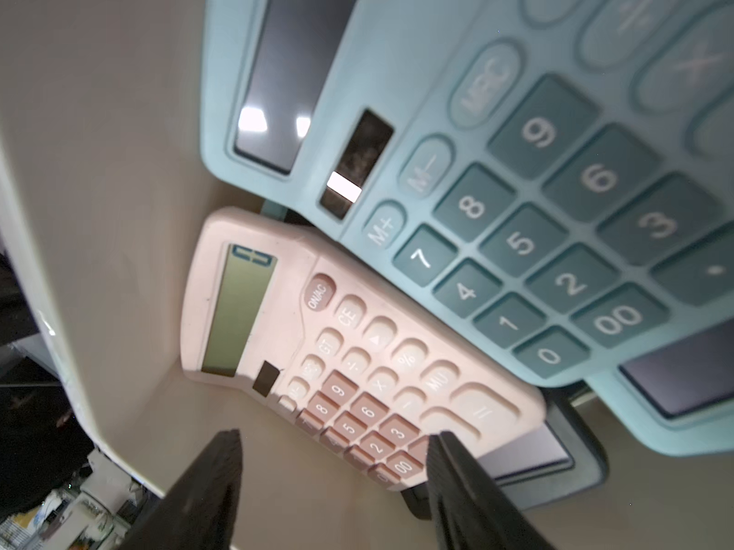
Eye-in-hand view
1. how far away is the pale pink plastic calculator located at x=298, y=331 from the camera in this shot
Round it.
about 5 inches
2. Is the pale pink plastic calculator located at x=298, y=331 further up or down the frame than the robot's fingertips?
up
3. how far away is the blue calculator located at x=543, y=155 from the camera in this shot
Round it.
about 3 inches
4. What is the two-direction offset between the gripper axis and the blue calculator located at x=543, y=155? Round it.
right 2 inches, up 3 inches
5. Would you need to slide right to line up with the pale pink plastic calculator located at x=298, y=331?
nope
